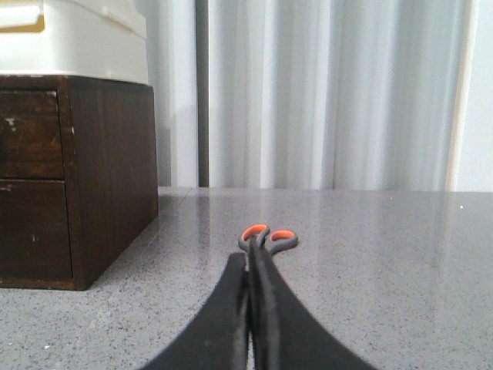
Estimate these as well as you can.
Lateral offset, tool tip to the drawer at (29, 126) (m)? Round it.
Left by 0.20m
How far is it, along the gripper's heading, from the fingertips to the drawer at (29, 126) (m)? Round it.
0.24m
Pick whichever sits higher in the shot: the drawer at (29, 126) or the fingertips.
The drawer at (29, 126)
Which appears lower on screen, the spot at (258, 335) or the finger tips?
The spot at (258, 335)
